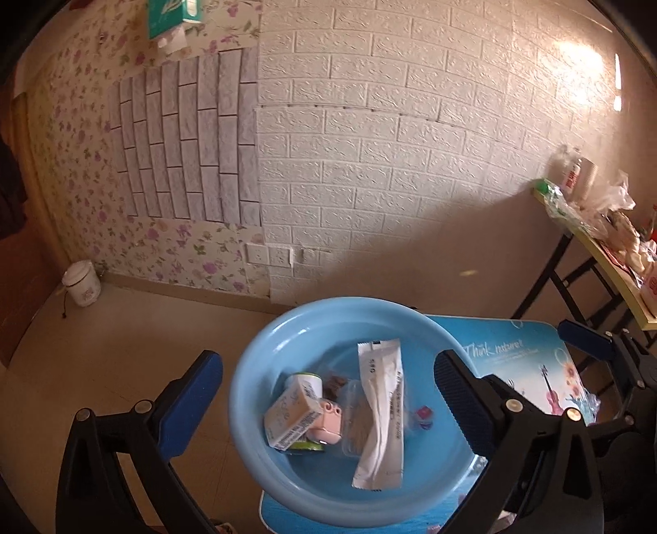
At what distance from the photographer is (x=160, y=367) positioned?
0.90 metres

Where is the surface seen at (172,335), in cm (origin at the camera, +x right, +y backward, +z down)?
(-73.5, -101.1, 27.0)

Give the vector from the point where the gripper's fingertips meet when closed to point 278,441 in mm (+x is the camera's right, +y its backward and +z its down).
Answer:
(-46, -68, 118)

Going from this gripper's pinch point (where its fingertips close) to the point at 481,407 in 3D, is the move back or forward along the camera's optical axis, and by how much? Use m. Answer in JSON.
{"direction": "back", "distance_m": 0.065}

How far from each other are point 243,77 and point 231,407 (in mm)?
752

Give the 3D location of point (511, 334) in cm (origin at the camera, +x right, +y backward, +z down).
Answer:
(36.0, -39.2, 11.0)

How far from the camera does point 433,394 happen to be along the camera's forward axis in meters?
0.27

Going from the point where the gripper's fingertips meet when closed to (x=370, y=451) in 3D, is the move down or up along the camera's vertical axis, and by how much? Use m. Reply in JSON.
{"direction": "down", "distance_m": 0.130}

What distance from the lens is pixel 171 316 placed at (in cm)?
107.6

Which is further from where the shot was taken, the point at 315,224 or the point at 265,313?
the point at 265,313

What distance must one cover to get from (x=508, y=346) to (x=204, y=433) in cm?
101.1

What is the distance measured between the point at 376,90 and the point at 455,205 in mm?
420

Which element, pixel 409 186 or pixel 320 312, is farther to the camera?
pixel 409 186

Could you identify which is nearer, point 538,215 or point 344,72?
point 344,72

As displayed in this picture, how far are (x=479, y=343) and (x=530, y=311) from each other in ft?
3.12

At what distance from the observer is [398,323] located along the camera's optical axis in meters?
0.30

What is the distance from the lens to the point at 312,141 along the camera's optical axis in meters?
0.63

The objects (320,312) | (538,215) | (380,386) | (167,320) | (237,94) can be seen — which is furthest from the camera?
(167,320)

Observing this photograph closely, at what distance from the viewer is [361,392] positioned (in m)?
0.25

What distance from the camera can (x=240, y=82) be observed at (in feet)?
1.69

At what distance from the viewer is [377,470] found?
0.18 metres

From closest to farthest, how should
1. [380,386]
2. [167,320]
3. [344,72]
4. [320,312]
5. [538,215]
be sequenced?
1. [380,386]
2. [320,312]
3. [344,72]
4. [538,215]
5. [167,320]

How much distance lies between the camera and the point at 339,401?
255 mm

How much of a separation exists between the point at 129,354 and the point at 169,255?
0.54m

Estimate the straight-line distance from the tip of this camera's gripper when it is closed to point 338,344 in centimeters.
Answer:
19.8

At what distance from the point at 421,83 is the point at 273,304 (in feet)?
3.27

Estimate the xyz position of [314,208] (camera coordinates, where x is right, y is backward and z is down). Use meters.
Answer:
(-0.041, -0.771, -0.220)
